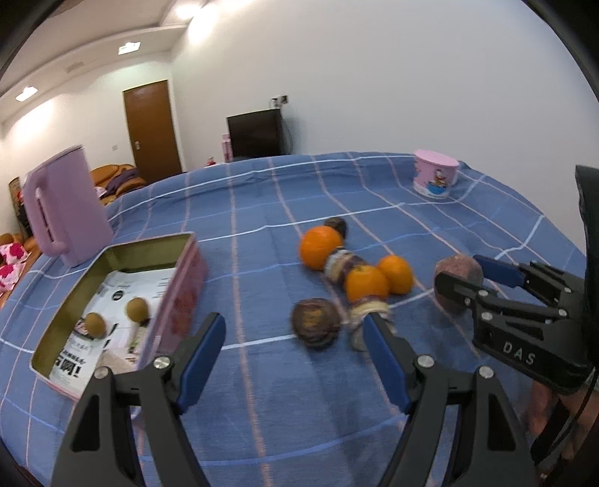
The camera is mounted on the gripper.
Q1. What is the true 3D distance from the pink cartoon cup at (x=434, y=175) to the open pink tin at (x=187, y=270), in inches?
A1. 17.8 in.

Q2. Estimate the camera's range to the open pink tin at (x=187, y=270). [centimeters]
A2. 19.7 cm.

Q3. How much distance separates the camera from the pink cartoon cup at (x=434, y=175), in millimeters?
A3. 372 mm.

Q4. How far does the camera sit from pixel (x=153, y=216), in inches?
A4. 15.6 in.

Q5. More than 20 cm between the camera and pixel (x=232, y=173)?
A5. Yes.

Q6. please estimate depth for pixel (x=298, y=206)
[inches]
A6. 15.0 in.

